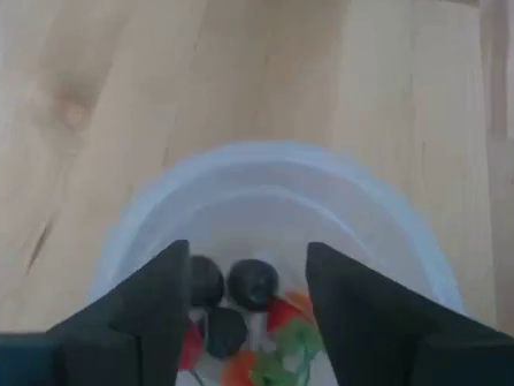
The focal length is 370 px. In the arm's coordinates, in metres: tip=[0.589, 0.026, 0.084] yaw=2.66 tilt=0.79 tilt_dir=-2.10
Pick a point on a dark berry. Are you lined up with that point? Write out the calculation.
Dark berry: pixel (225, 333)
Going straight down, the gripper lands at: (228, 302)
Gap right in the picture ≈ -0.002 m
Gap up in the picture ≈ -0.012 m
Picture right, in the arm's axes = (cos(yaw), sin(yaw)) = (cos(2.66), sin(2.66)) = (-0.886, 0.463)
Picture up, in the arm's axes = (-sin(yaw), cos(yaw)) = (-0.463, -0.886)
Move = gap right × picture right + gap up × picture up = -0.002 × (-0.886, 0.463) + (-0.012) × (-0.463, -0.886) = (0.007, 0.010) m
Goal = tip + move = (0.589, 0.026) + (0.007, 0.010) = (0.596, 0.036) m
Distance to move = √(0.007² + 0.010²) = 0.012 m
Lined up (within 0.02 m)? 0.012 < 0.02, so yes
